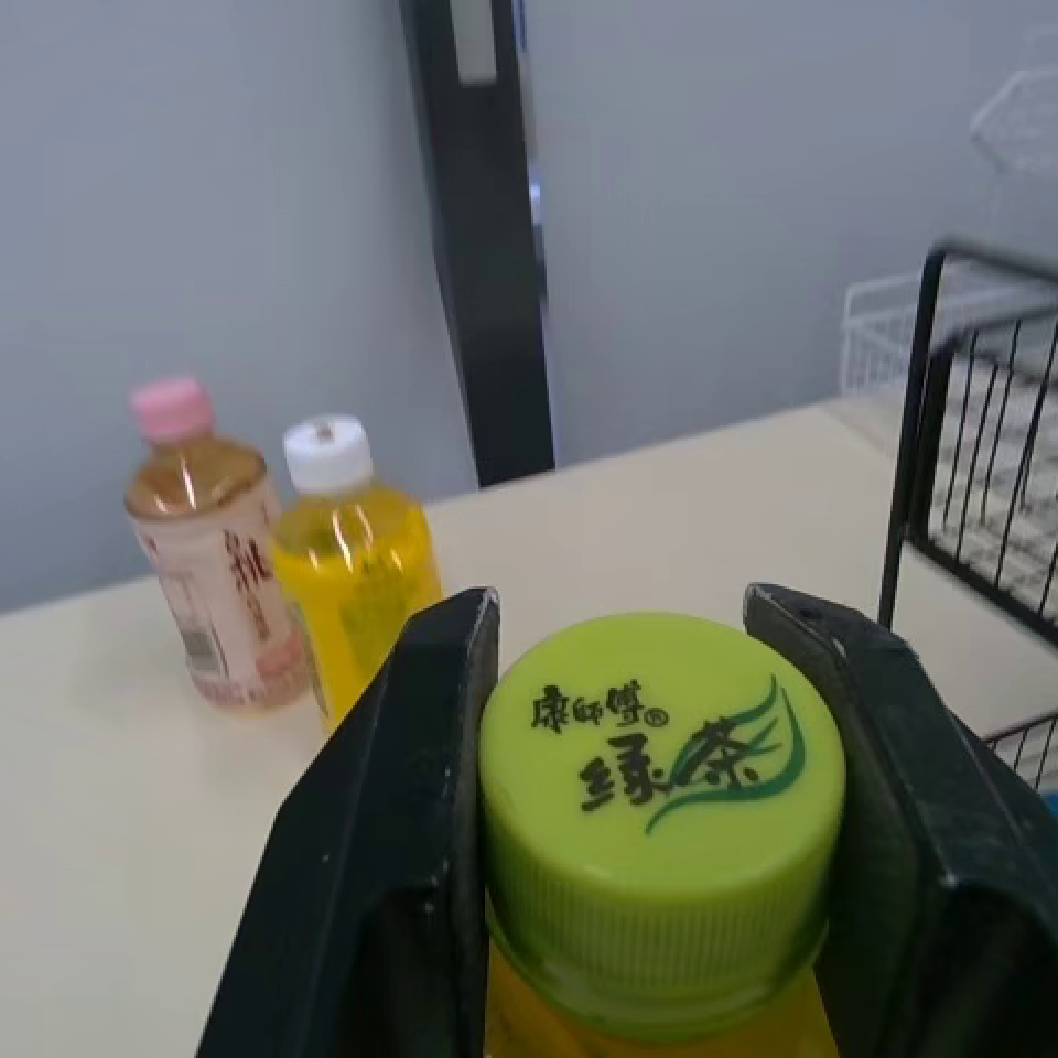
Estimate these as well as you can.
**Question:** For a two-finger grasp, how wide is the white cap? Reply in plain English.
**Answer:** Approximately 2.9 cm.

